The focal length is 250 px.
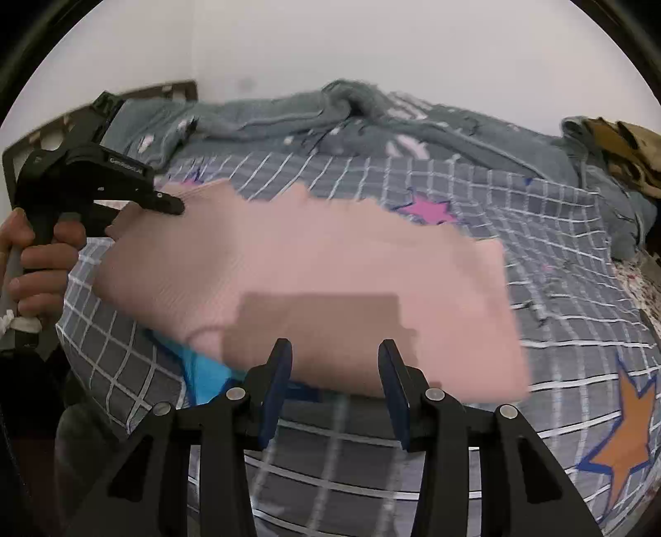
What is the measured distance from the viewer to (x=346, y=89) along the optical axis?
452mm

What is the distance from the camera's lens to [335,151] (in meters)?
0.508

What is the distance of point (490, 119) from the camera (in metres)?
0.539

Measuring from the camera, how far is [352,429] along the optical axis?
0.472 ft

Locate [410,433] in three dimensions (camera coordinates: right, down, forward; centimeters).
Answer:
(2.2, 4.5, 6.3)

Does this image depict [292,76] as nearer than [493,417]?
No

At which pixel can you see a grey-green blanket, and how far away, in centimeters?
[331, 112], 49.0 centimeters

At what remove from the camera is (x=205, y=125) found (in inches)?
19.61

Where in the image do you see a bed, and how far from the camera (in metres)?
[537, 289], 0.212 metres

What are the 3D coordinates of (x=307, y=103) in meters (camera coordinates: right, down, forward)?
(-0.069, -0.441, 0.521)

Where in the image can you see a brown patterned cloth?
(628, 153)

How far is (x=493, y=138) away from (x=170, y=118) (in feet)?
3.100

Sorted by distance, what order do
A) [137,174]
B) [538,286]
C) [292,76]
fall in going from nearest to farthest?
[137,174]
[538,286]
[292,76]

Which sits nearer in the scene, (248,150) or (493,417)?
(493,417)

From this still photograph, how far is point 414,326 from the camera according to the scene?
0.525 ft

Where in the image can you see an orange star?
(624, 450)

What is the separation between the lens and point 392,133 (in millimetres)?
473

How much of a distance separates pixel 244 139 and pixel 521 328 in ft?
2.101

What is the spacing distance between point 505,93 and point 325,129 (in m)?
0.671

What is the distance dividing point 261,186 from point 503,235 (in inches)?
16.21

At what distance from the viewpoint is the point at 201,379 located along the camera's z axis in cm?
16.8
